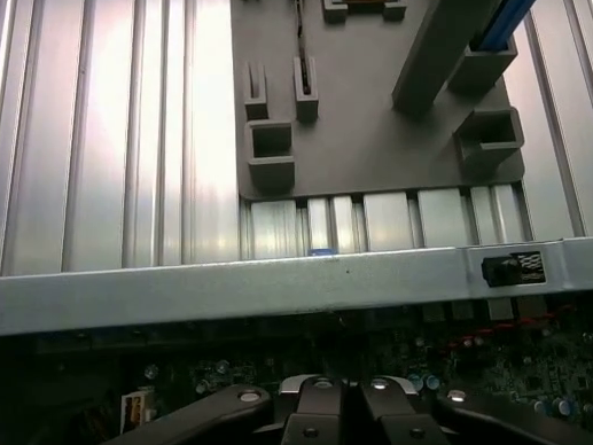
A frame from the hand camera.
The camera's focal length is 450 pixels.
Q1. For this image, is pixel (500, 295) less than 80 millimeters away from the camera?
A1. nope

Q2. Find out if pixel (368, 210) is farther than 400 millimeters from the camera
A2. nope

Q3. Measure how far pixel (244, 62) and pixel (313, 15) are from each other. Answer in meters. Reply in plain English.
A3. Pixel (313, 15) lies at a distance from pixel (244, 62) of about 0.072 meters.

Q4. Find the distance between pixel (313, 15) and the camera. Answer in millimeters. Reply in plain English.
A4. Pixel (313, 15) lies at roughly 363 millimeters from the camera.

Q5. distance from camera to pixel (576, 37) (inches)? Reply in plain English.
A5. The camera is separated from pixel (576, 37) by 14.3 inches.

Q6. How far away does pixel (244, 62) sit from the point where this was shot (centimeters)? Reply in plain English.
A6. Pixel (244, 62) appears at a camera distance of 34.7 centimeters.

